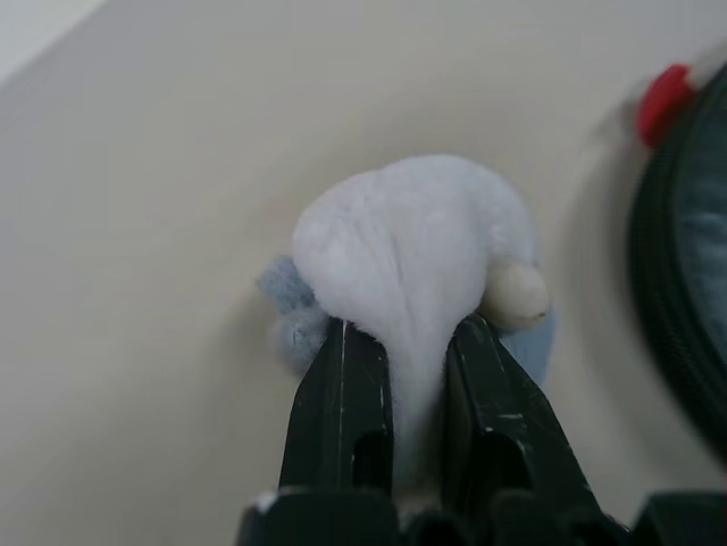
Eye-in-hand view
Estimate how far the spot at (x=342, y=370) lies from the spot at (x=410, y=271) in the physical scene. In millimetres, please. Digits only.
22

Locate a small blue-white plush charm with one point.
(x=416, y=246)

Determine the distance from the spot at (x=454, y=243) to the spot at (x=510, y=246). In millimetres, please. Digits only.
16

